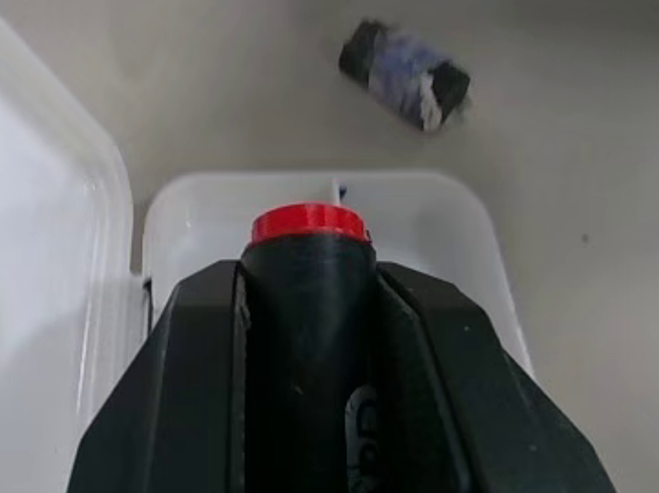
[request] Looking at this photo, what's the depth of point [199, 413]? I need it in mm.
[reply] 65 millimeters
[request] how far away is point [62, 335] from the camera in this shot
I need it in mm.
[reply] 144 millimeters
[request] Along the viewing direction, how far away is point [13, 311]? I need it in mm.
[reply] 127 millimeters
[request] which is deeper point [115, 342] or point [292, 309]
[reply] point [115, 342]
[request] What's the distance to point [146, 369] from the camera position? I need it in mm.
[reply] 70 millimeters
